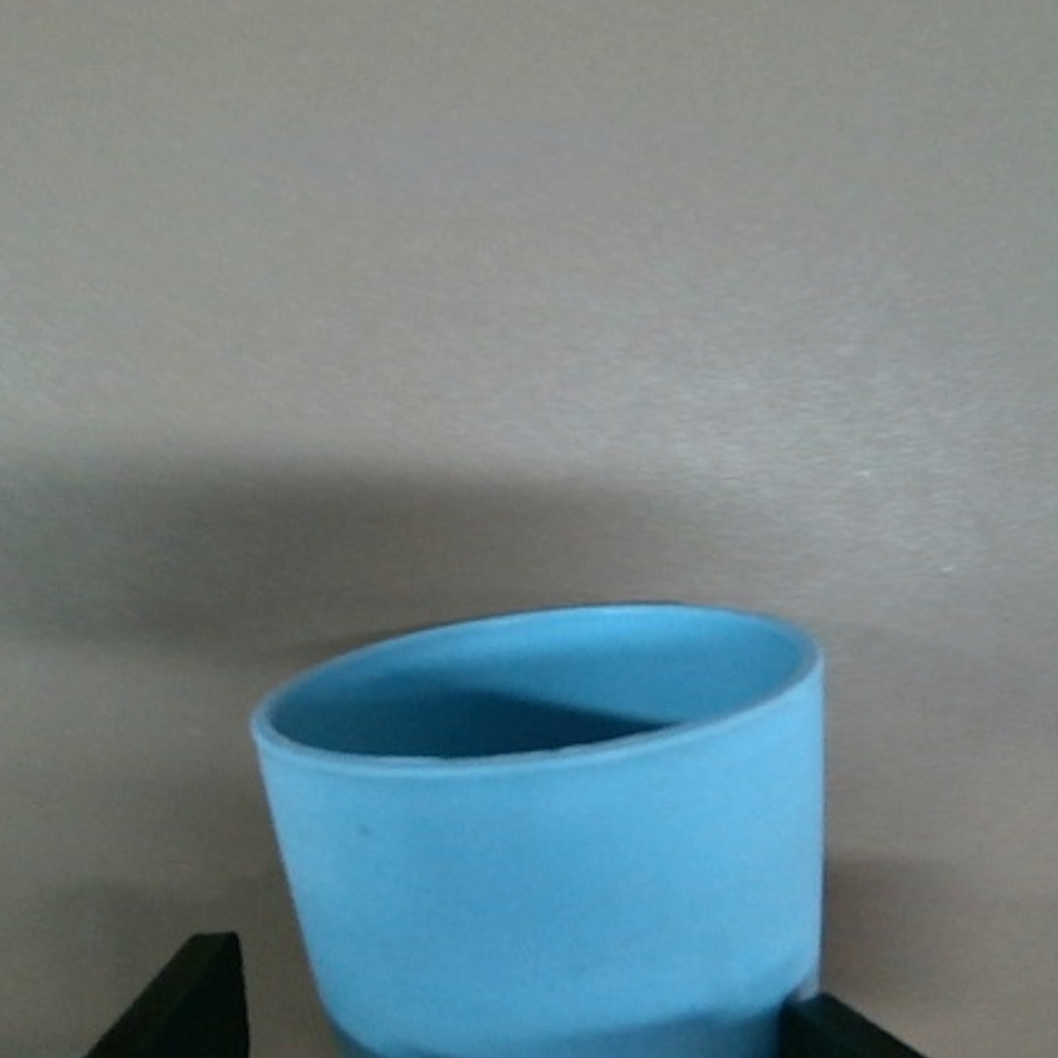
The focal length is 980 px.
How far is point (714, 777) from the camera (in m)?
0.119
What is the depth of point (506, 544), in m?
0.164
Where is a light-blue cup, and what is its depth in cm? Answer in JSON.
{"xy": [549, 825], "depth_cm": 11.3}
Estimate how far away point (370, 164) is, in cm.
15.7
